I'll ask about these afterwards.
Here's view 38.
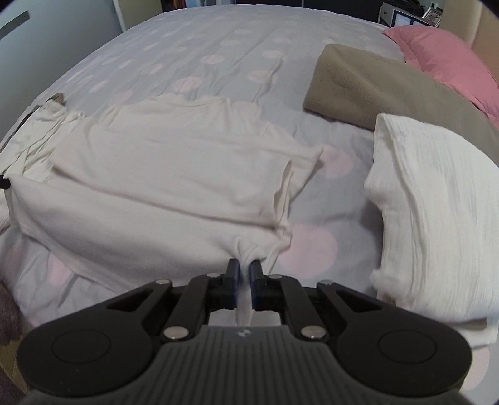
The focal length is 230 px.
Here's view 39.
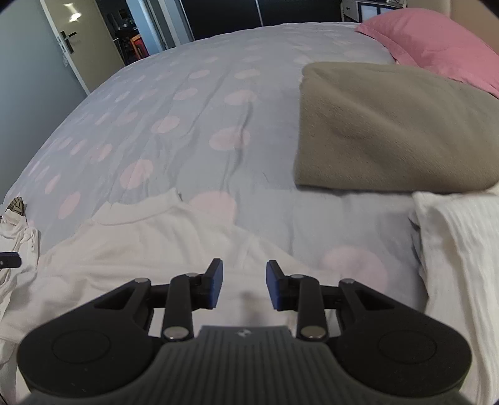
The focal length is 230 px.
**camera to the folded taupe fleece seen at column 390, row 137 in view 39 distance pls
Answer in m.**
0.214

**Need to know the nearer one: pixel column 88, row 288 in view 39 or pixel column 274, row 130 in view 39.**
pixel column 88, row 288 in view 39

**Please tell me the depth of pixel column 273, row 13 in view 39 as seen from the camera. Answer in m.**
1.550

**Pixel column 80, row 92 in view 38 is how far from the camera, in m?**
0.552

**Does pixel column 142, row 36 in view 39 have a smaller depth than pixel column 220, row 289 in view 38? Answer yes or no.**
no

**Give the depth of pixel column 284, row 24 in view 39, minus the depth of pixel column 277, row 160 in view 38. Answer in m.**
0.663

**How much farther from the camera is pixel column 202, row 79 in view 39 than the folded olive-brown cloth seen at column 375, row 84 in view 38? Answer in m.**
0.265

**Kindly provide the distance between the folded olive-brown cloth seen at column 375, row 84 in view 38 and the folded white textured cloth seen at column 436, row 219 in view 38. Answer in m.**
0.296

